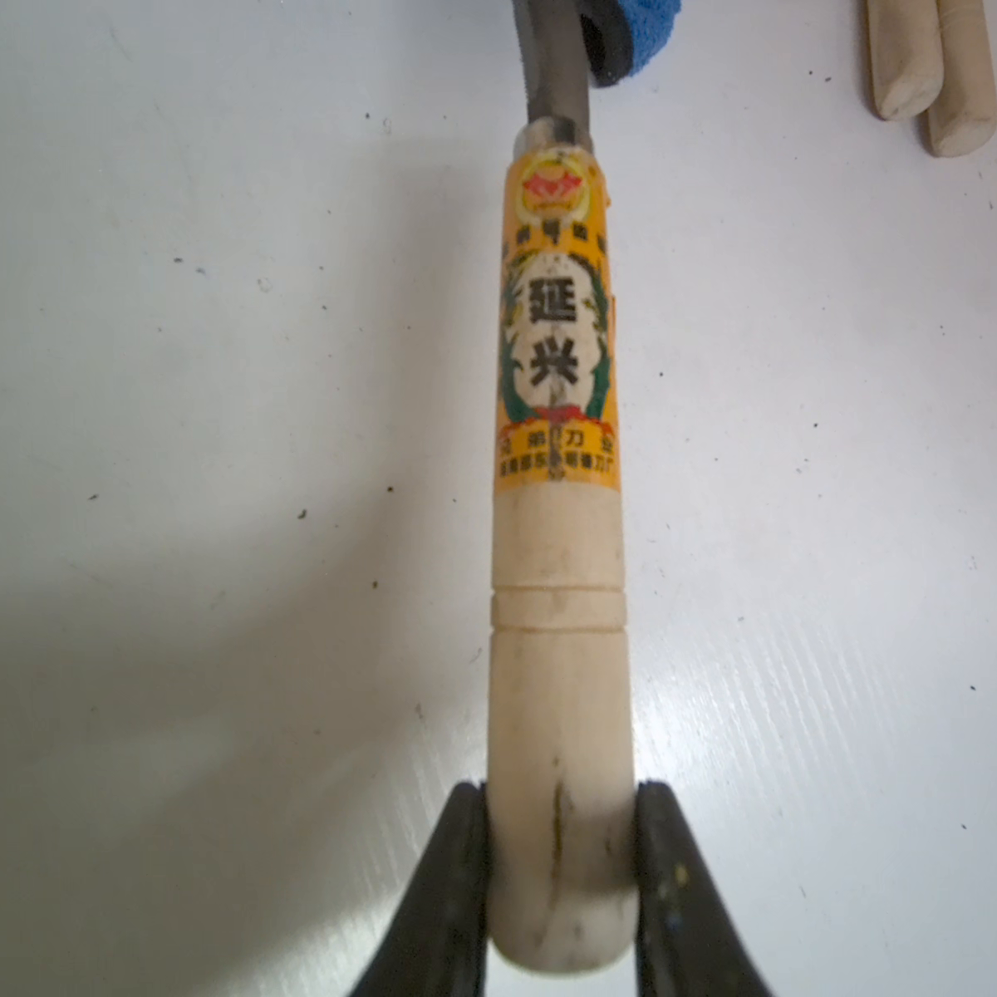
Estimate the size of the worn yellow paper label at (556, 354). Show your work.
Actual size ≈ 5.4 cm
Opposite edges: (555, 146), (557, 480)
Apparent size = √((557 − 555)² + (480 − 146)²) = 334 px
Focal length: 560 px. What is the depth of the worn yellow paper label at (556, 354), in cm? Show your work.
Depth = focal length × actual size / apparent size = 560 × 5.4 / 334 = 9.1 cm
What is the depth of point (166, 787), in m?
0.109
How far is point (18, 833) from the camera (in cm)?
10.0
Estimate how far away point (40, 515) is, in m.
0.106
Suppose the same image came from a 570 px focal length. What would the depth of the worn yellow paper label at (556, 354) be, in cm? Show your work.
Depth = focal length × actual size / apparent size = 570 × 5.4 / 334 = 9.2 cm
